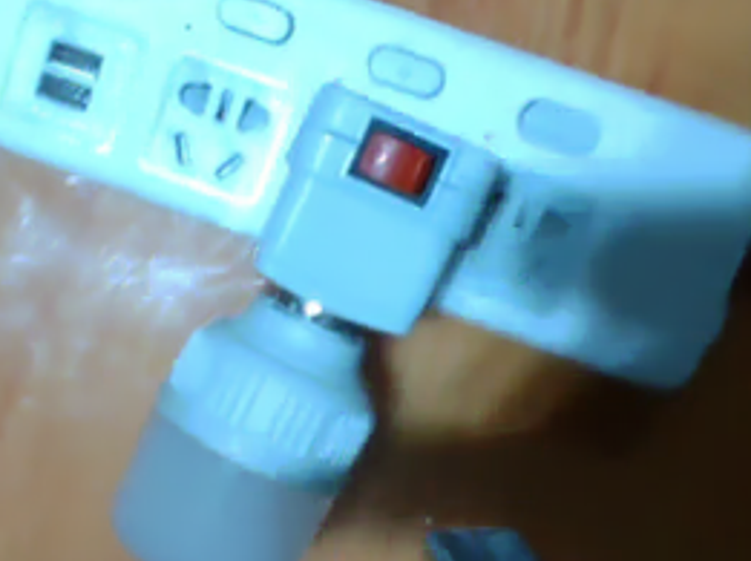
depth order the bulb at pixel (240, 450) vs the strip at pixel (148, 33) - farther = the strip
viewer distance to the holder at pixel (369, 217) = 27.9 centimetres
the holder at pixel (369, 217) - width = 4.1 centimetres
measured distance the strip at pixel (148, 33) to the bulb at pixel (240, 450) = 12.0 centimetres
